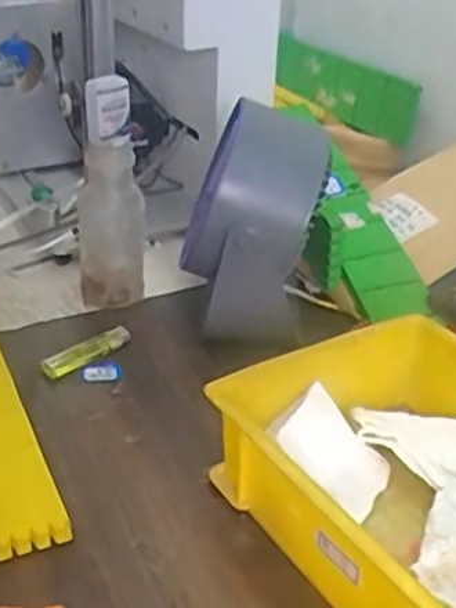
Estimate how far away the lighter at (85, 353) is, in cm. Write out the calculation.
Edge pixels: (43, 373), (129, 331)
Actual span ≈ 7.8 cm
Span in pixels = sqrt((129 - 43)^2 + (373 - 331)^2) = 96 px
Focal length ≈ 790 px
Distance = focal length * actual span / span in pixels = 790 * 7.8 / 96 = 64.2 cm
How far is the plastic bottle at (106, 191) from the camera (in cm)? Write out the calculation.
Edge pixels: (111, 74), (111, 308)
Actual span ≈ 20.5 cm
Span in pixels = 308 - 74 = 234 px
Distance = focal length * actual span / span in pixels = 790 * 20.5 / 234 = 69.2 cm
